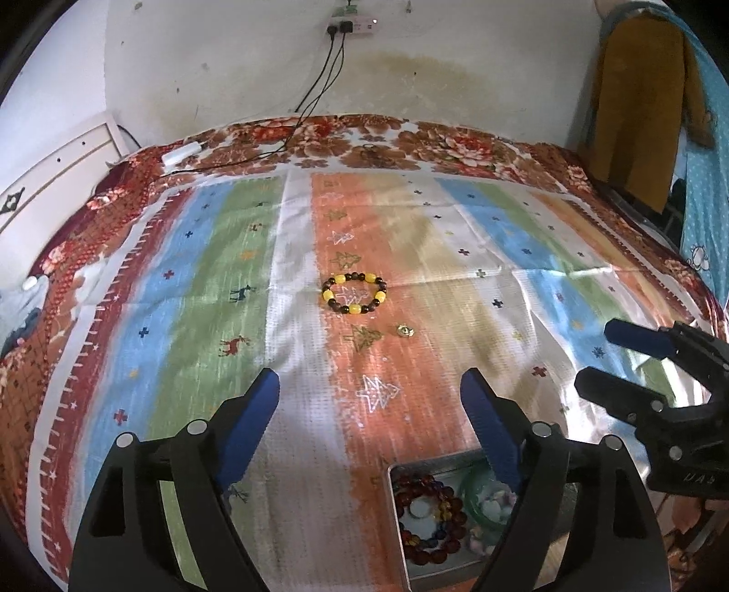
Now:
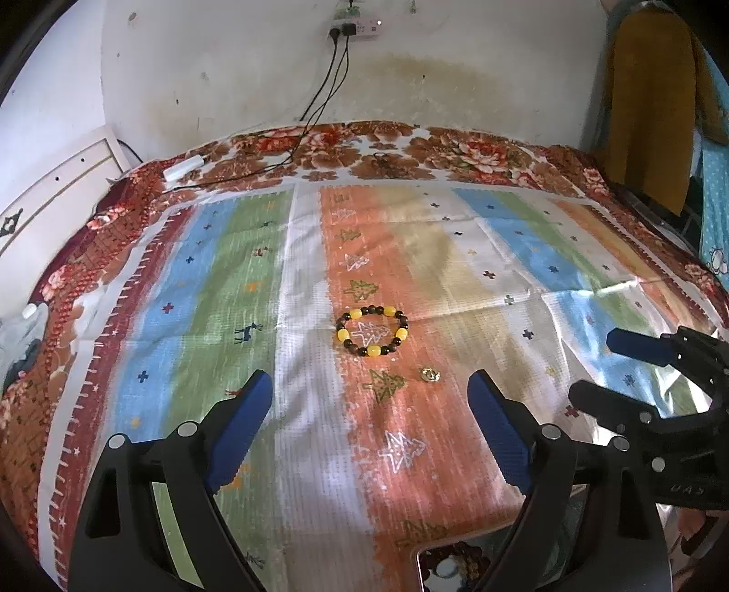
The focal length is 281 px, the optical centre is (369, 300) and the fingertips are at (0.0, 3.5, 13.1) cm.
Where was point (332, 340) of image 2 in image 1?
[318, 300]
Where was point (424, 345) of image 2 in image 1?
[400, 307]
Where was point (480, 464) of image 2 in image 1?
[450, 409]
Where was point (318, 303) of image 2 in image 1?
[307, 269]
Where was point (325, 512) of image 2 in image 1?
[306, 445]
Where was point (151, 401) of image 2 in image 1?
[149, 354]
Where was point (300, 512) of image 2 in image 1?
[283, 445]
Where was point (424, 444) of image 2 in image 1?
[398, 388]
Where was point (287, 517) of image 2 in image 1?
[271, 449]
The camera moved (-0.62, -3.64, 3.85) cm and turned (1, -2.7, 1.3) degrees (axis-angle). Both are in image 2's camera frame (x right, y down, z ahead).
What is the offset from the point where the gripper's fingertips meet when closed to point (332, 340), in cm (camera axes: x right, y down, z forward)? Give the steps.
Same point in image 1: (318, 300)
Lens distortion: small
With the camera's turn undone = (318, 300) rotated by (-1, 2.7, -1.3) degrees = (332, 306)
Parallax in y = 306 - 340 = -34 px
Pixels from centre = 306 - 300 = 6 px
Depth = (focal length · move down - pixels from centre · move ahead) / parallax = (281 · (-3.64) - 6 · 3.85) / (-34) = (-1022.84 - 23.1) / (-34) = -1045.94 / (-34) = 30.8 cm
Right of the camera = (x - centre x) · depth / focal length = (332 - 369) · 30.8 / 281 = -4.1 cm
Down from the camera = (y - centre y) · depth / focal length = (340 - 300) · 30.8 / 281 = 4.4 cm
From the fingertips = (right, down, depth) - fingertips = (-4.1, 4.4, 30.8) - (0.0, 3.5, 13.1) = (-4.1, 0.9, 17.7) cm
Between the fingers? no
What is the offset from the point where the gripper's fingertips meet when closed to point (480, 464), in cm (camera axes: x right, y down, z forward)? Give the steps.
Same point in image 1: (450, 409)
Lens distortion: too large to triangulate
Depth ≈ 20.0 cm
Right of the camera ≈ 9.7 cm
Down from the camera ≈ 14.3 cm
From the fingertips = (right, down, depth) - fingertips = (9.7, 14.3, 20.0) - (0.0, 3.5, 13.1) = (9.7, 10.8, 6.9) cm
Between the fingers? no
